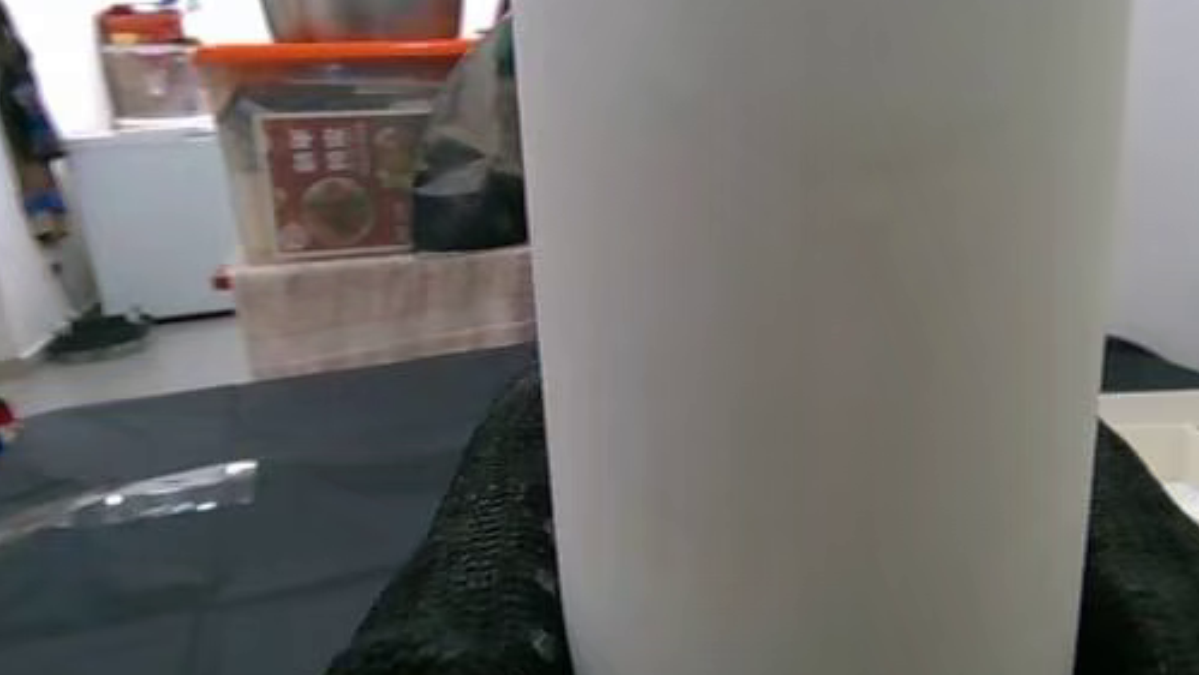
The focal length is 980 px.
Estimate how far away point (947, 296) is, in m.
0.058
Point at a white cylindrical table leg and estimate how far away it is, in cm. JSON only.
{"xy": [820, 335], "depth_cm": 5.6}
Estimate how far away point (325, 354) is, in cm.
119.0
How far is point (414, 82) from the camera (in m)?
1.169
